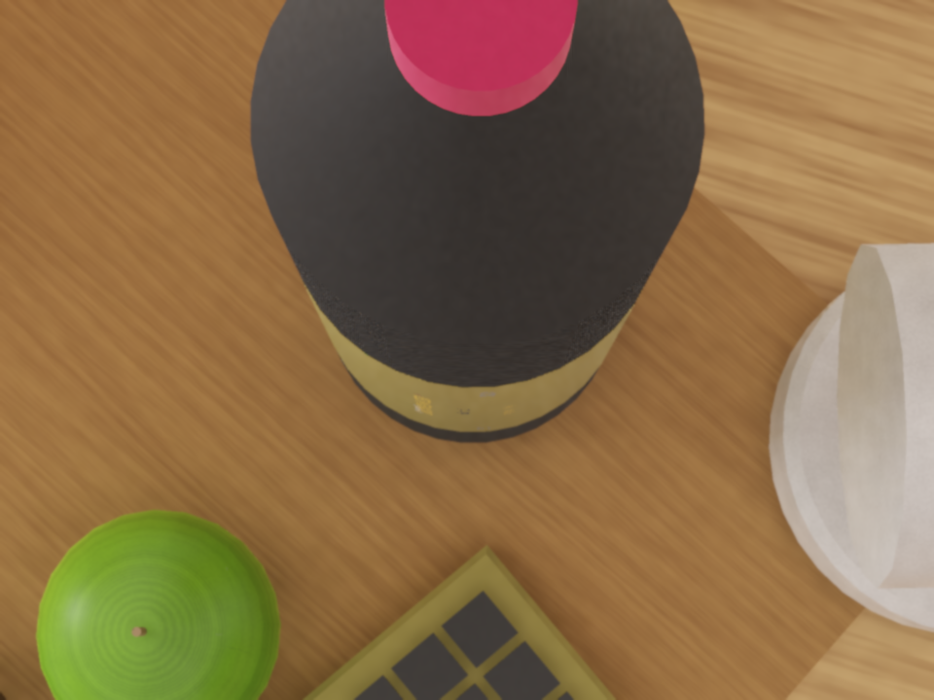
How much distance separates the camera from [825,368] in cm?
59.0

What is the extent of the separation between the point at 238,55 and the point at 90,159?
56mm

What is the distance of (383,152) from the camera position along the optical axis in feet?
1.167

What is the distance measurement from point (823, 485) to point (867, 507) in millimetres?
64

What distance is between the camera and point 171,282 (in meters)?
0.628

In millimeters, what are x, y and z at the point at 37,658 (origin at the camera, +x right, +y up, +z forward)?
(-128, -92, 614)

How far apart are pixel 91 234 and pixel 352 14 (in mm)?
286

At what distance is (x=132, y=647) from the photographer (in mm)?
552

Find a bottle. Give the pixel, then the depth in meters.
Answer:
(476,191), 0.355 meters

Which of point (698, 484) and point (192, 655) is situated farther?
point (698, 484)

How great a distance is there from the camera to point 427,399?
1.666 feet

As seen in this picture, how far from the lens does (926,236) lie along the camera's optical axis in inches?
24.84

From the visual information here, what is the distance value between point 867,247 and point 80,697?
242 millimetres

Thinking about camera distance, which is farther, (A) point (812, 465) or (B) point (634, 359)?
(B) point (634, 359)

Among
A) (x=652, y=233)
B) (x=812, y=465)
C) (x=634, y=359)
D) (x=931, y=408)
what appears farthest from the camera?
(x=634, y=359)

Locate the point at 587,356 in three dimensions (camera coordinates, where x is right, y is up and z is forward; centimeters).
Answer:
(2.8, -0.1, 48.0)

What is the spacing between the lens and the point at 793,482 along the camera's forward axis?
589mm

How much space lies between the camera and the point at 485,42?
0.318m
